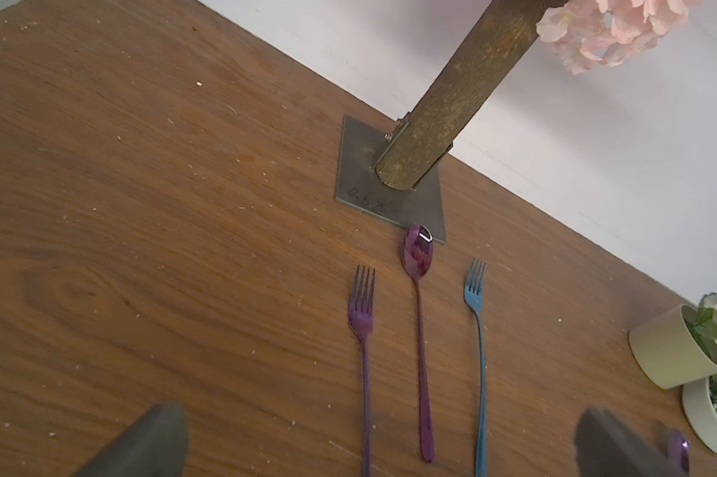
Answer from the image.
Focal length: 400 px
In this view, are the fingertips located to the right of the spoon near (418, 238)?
No.
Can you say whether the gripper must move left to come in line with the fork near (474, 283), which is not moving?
No.
